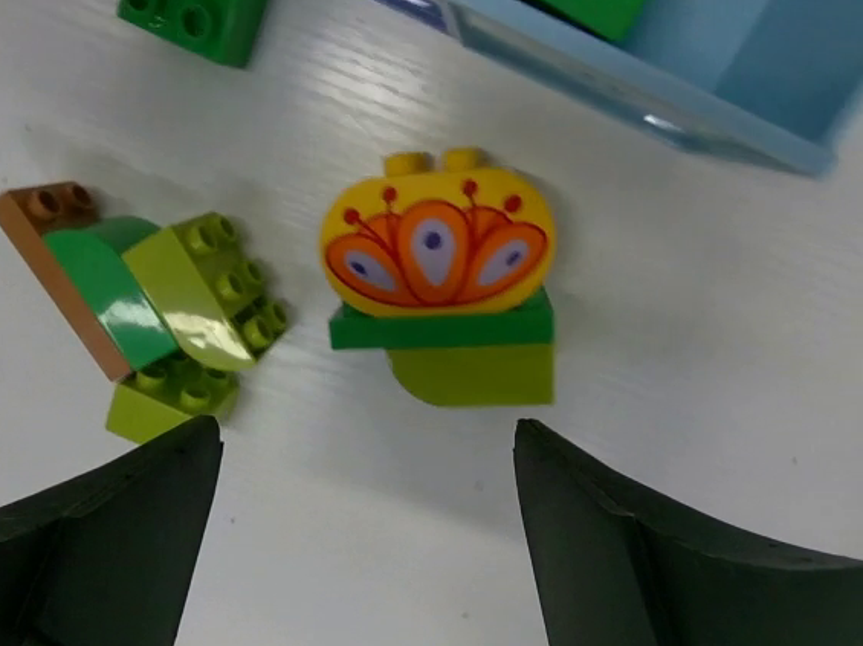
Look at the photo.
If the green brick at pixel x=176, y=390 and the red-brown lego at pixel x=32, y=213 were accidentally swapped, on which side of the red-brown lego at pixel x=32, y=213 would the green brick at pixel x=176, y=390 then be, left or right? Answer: Left.
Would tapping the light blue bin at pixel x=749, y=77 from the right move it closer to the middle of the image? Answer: Yes.
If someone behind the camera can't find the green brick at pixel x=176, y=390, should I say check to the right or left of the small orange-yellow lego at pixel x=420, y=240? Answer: Left.
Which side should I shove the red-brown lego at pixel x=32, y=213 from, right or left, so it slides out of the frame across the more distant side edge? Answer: Left.
